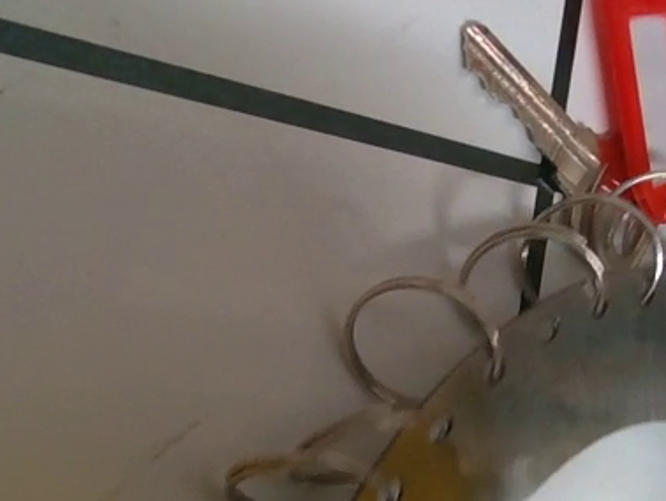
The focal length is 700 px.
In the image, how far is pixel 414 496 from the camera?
0.336ft

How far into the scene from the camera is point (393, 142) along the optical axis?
10.7 cm

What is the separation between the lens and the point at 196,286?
3.74 inches

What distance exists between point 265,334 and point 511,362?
0.133 feet

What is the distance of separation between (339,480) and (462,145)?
56 millimetres

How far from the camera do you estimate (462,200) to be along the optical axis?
0.113m

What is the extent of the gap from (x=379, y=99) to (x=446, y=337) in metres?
0.039

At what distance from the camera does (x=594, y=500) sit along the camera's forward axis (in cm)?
12.6

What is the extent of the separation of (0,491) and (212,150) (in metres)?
0.051

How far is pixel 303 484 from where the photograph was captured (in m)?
0.101

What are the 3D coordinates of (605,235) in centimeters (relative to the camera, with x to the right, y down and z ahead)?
(4.8, -0.3, 12.1)

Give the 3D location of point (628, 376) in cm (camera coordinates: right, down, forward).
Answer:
(5.3, 2.3, 12.2)

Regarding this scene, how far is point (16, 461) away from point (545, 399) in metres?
0.079

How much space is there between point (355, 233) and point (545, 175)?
0.038 metres

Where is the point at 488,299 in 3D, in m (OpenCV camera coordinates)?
(0.026, 0.008, 0.115)

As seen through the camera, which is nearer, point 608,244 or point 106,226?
point 106,226

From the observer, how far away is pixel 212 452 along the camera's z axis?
96 mm

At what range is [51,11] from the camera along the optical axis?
0.088 m

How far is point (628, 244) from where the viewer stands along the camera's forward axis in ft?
0.401
